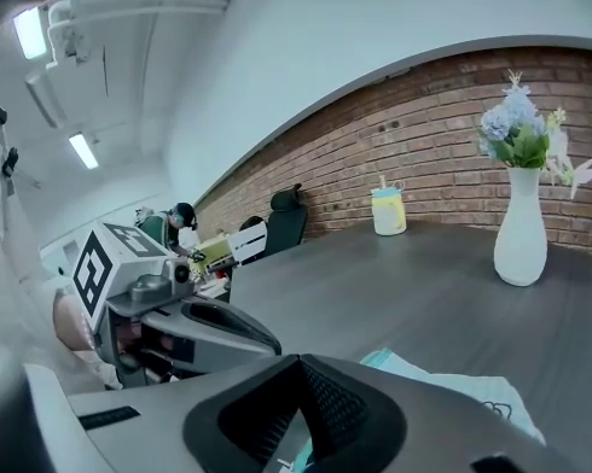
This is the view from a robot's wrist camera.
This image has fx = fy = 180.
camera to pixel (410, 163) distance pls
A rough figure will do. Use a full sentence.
The estimated depth of pixel (410, 163) from the camera is 78 centimetres.
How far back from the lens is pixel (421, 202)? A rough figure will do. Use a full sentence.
In camera coordinates, pixel (421, 202) has a depth of 80 centimetres.
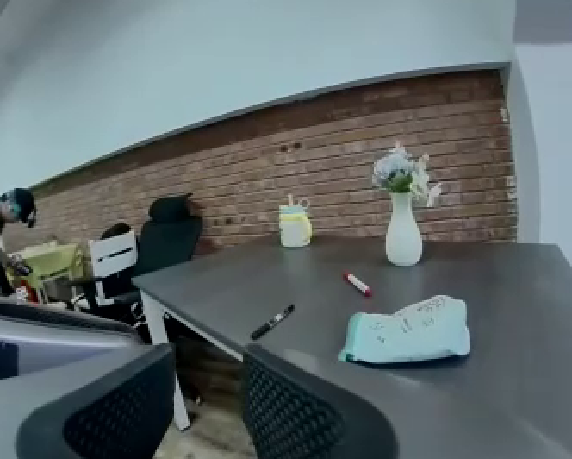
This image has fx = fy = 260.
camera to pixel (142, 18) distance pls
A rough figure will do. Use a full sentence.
The estimated depth of pixel (142, 18) from the camera is 124 centimetres.
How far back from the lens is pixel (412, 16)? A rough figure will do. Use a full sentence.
In camera coordinates, pixel (412, 16) has a depth of 102 centimetres.
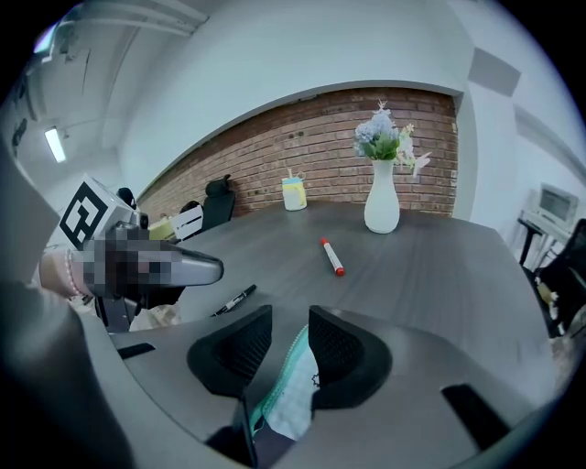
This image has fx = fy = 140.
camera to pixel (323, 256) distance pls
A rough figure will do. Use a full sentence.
The estimated depth of pixel (323, 256) from the camera is 33 centimetres.
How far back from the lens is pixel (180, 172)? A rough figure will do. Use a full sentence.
In camera coordinates, pixel (180, 172) has a depth of 137 centimetres.
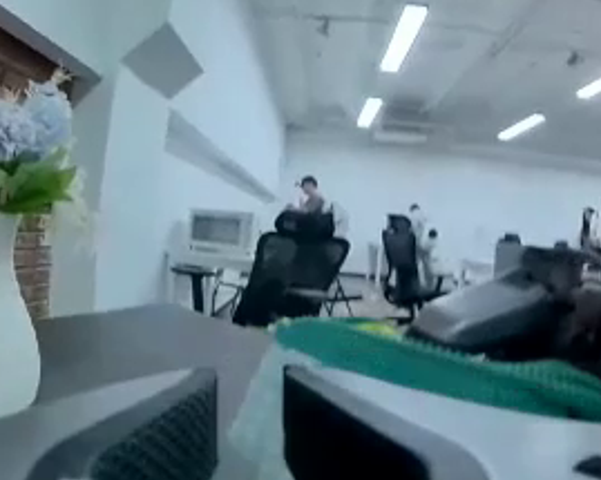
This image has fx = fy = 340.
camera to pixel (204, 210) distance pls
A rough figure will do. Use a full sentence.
The estimated depth of pixel (204, 210) from the camera is 218 centimetres.
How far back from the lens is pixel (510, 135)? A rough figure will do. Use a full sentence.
In camera coordinates, pixel (510, 135) has a depth of 522 centimetres.
